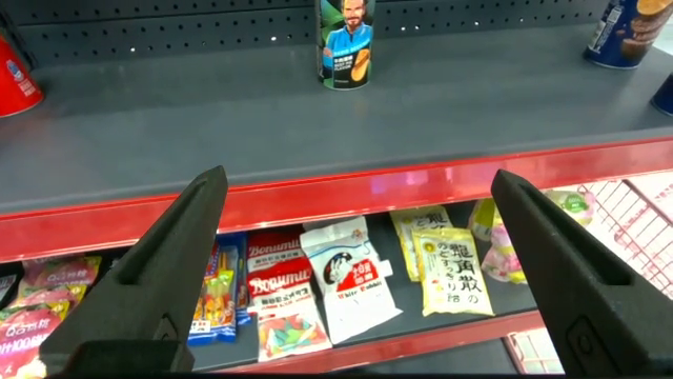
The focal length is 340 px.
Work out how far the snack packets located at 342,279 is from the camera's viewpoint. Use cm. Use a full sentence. Looking through the camera, the snack packets located at 342,279 is about 66.5 centimetres away.
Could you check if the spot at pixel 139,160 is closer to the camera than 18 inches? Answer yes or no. Yes.
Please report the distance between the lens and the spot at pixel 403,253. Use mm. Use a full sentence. Along the camera's viewing axis, the spot at pixel 403,253 is 748 millimetres out.
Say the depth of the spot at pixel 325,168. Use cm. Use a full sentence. Measured from the camera, the spot at pixel 325,168 is 31.1 centimetres away.
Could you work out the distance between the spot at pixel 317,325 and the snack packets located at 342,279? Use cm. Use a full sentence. The Euclidean distance from the spot at pixel 317,325 to the snack packets located at 342,279 measures 9.6 centimetres.
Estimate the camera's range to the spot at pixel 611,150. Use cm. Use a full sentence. The distance between the lens and the spot at pixel 611,150 is 34.0 centimetres.
